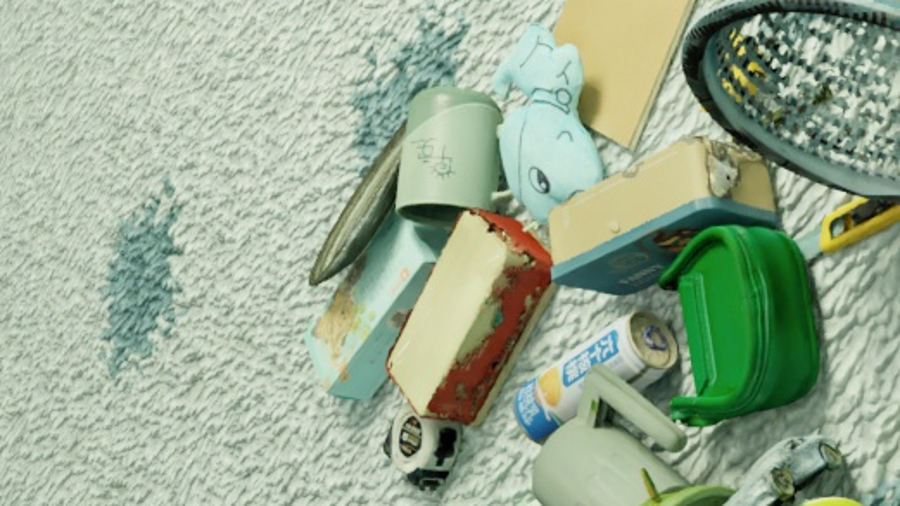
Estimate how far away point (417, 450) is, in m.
1.328
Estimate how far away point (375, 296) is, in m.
1.383
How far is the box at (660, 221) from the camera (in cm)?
115.9
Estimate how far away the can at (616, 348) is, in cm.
119.5
